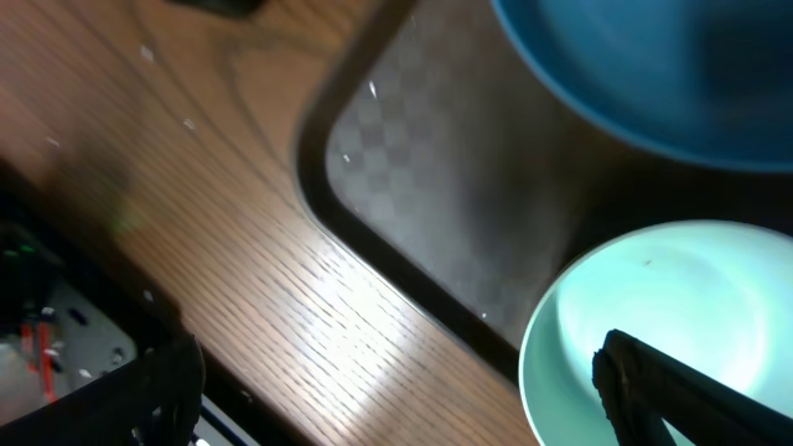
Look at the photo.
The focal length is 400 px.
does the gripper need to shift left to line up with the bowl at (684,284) No
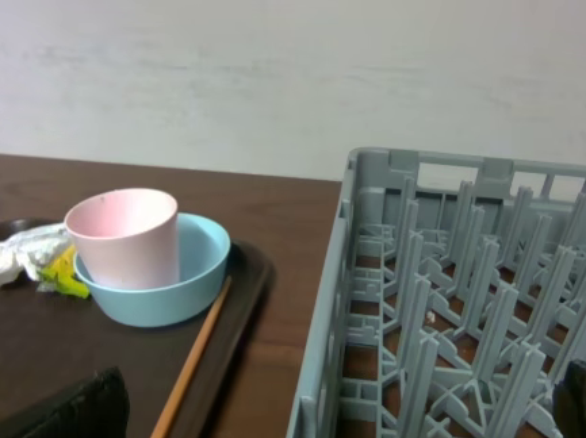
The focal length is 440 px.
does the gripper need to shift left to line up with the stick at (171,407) Yes
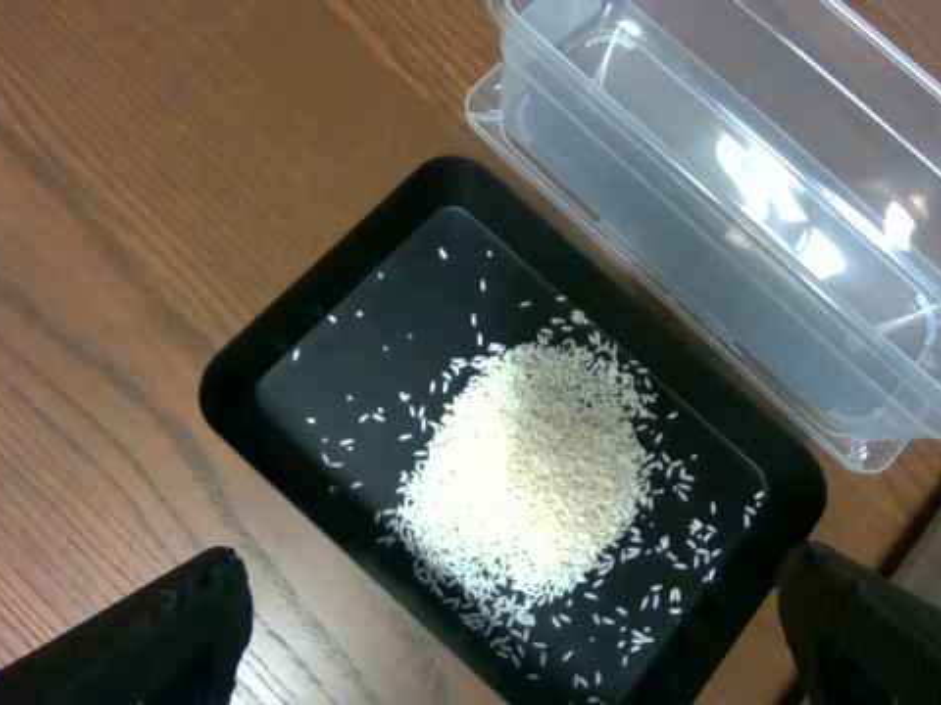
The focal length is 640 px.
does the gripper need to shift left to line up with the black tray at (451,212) Yes
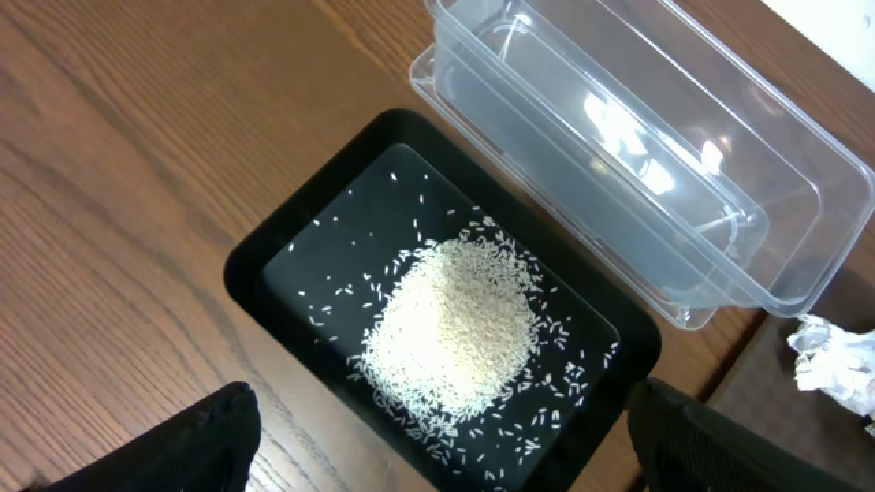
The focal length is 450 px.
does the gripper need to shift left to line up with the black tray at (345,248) Yes
